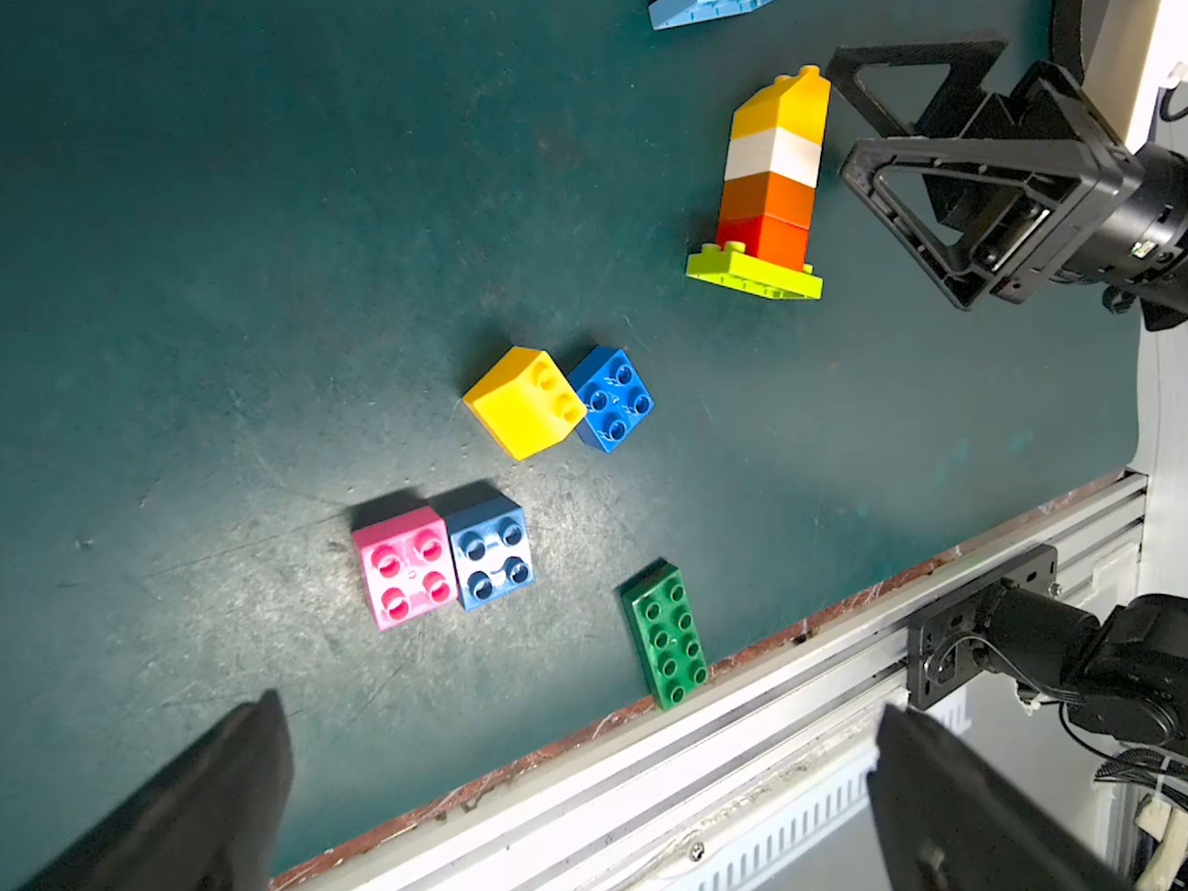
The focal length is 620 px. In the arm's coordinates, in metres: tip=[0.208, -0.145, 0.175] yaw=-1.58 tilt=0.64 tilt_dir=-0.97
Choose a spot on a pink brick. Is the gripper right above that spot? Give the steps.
Pink brick: pixel (405, 553)
Where the gripper would land: (359, 495)
Gap right in the image ≈ 0.012 m
Gap up in the image ≈ -0.019 m
Image right, in the arm's axes = (cos(yaw), sin(yaw)) = (cos(-1.58), sin(-1.58)) = (-0.009, -1.000)
Image up, in the arm's axes = (-sin(yaw), cos(yaw)) = (1.000, -0.009)
Move = gap right × image right + gap up × image up = 0.012 × (-0.009, -1.000) + (-0.019) × (1.000, -0.009) = (-0.019, -0.012) m
Target = tip + move = (0.208, -0.145) + (-0.019, -0.012) = (0.189, -0.157) m
Length of the move = √((-0.019)² + (-0.012)²) = 0.022 m
Lined up (within 0.02 m)? 0.022 ≥ 0.02, so no
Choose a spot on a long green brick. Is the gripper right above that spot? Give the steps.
Long green brick: pixel (656, 602)
Where the gripper would land: (359, 495)
Gap right in the image ≈ 0.136 m
Gap up in the image ≈ -0.069 m
Image right, in the arm's axes = (cos(yaw), sin(yaw)) = (cos(-1.58), sin(-1.58)) = (-0.009, -1.000)
Image up, in the arm's axes = (-sin(yaw), cos(yaw)) = (1.000, -0.009)
Move = gap right × image right + gap up × image up = 0.136 × (-0.009, -1.000) + (-0.069) × (1.000, -0.009) = (-0.070, -0.135) m
Target = tip + move = (0.208, -0.145) + (-0.070, -0.135) = (0.138, -0.280) m
Length of the move = √((-0.070)² + (-0.135)²) = 0.152 m
Lined up (within 0.02 m)? 0.152 ≥ 0.02, so no
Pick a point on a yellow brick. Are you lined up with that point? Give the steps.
Yellow brick: pixel (521, 399)
Where the gripper would land: (359, 495)
Gap right in the image ≈ 0.056 m
Gap up in the image ≈ 0.034 m
Image right, in the arm's axes = (cos(yaw), sin(yaw)) = (cos(-1.58), sin(-1.58)) = (-0.009, -1.000)
Image up, in the arm's axes = (-sin(yaw), cos(yaw)) = (1.000, -0.009)
Move = gap right × image right + gap up × image up = 0.056 × (-0.009, -1.000) + 0.034 × (1.000, -0.009) = (0.033, -0.056) m
Target = tip + move = (0.208, -0.145) + (0.033, -0.056) = (0.241, -0.201) m
Length of the move = √(0.033² + (-0.056)²) = 0.065 m
Lined up (within 0.02 m)? 0.065 ≥ 0.02, so no
